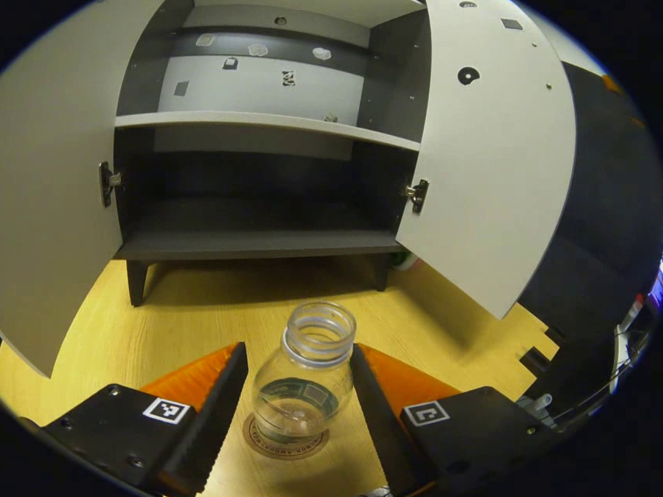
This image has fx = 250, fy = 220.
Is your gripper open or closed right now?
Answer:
My gripper is partly open, with its fingers on either side of a clear container.
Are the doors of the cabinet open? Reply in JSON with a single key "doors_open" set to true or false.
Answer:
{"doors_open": true}
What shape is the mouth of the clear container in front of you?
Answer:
The mouth of the container is round.
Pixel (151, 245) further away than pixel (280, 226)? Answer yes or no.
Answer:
No
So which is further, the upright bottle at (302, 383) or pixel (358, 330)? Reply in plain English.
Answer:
When the upright bottle at (302, 383) and pixel (358, 330) are compared by camera distance, the farther is pixel (358, 330).
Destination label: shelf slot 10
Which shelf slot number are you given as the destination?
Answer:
Slot 10
